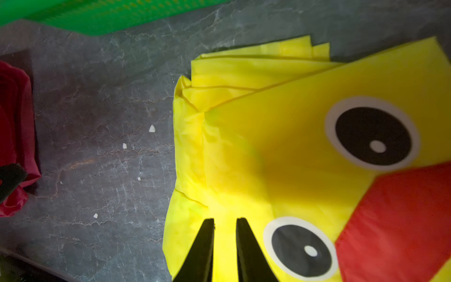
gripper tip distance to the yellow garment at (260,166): 6 cm
